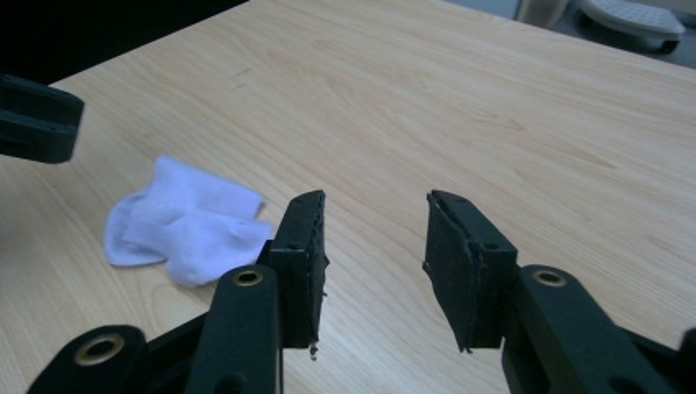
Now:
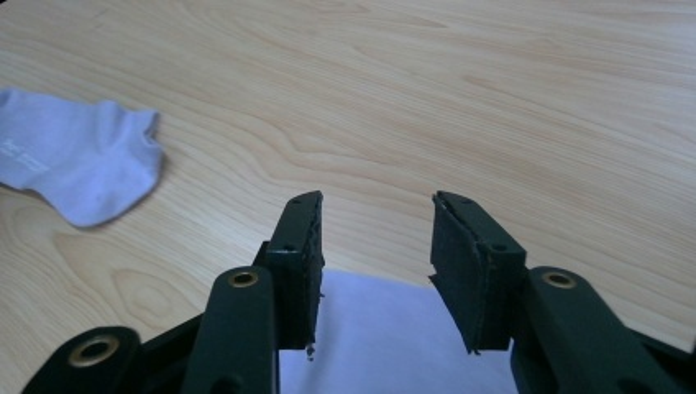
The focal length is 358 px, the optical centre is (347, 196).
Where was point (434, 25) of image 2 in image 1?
[600, 164]
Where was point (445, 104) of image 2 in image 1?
[630, 268]
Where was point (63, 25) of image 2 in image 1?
[205, 77]
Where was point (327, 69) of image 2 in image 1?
[487, 192]
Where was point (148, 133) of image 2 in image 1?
hidden
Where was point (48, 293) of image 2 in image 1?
out of view
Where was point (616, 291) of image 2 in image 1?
out of view
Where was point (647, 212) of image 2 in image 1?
out of view
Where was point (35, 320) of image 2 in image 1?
out of view
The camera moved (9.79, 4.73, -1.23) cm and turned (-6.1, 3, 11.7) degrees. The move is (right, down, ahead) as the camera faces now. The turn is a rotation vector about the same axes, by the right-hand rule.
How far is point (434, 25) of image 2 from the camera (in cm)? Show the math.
In image 1: (600, 164)
Lens distortion: small
Without the rotation = (600, 164) rotated by (6.1, -3, -11.7) degrees = (563, 79)
Disparity in x = 563 - 434 = 129 px
Pixels from centre = 563 - 347 = 216 px
Depth = (focal length * move right - pixels from centre * move ahead) / disparity = (358 * 9.79 - 216 * (-1.23)) / 129 = (3504.82 - (-265.68)) / 129 = 3770.5 / 129 = 29.2 cm
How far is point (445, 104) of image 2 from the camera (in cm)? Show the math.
In image 1: (630, 268)
Lens distortion: small
Without the rotation = (630, 268) rotated by (6.1, -3, -11.7) degrees = (603, 173)
Disparity in x = 603 - 445 = 158 px
Pixels from centre = 603 - 347 = 256 px
Depth = (focal length * move right - pixels from centre * move ahead) / disparity = (358 * 9.79 - 256 * (-1.23)) / 158 = (3504.82 - (-314.88)) / 158 = 3819.7 / 158 = 24.2 cm
